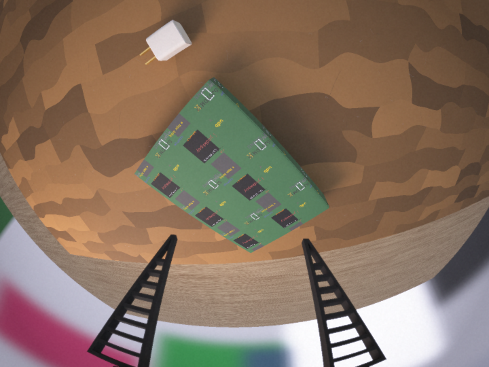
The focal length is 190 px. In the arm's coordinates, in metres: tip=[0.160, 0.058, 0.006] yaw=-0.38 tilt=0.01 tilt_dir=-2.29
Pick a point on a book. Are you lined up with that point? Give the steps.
Book: at (230, 172)
Where the gripper would land: (242, 163)
Gap right in the picture ≈ -0.013 m
Gap up in the picture ≈ -0.012 m
Picture right, in the arm's axes = (cos(yaw), sin(yaw)) = (cos(-0.38), sin(-0.38)) = (0.929, -0.371)
Picture up, in the arm's axes = (-sin(yaw), cos(yaw)) = (0.371, 0.929)
Move = gap right * picture right + gap up * picture up = -0.013 * (0.929, -0.371) + (-0.012) * (0.371, 0.929) = (-0.017, -0.006) m
Target = tip + move = (0.160, 0.058) + (-0.017, -0.006) = (0.143, 0.052) m
Length of the move = sqrt((-0.017)^2 + (-0.006)^2) = 0.018 m
Lined up (within 0.02 m)? 0.018 < 0.02, so yes
